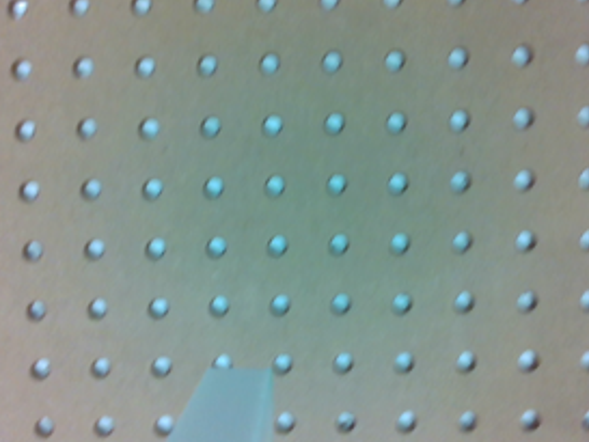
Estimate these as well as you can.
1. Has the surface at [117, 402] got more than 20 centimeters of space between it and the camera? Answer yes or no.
yes
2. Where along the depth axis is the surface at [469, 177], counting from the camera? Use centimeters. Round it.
approx. 27 centimeters
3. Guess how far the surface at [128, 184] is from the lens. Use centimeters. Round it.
approx. 27 centimeters
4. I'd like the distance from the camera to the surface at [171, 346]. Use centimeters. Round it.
approx. 28 centimeters
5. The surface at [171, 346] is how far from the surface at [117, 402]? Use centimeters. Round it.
approx. 3 centimeters
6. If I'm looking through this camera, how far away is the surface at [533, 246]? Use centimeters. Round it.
approx. 27 centimeters
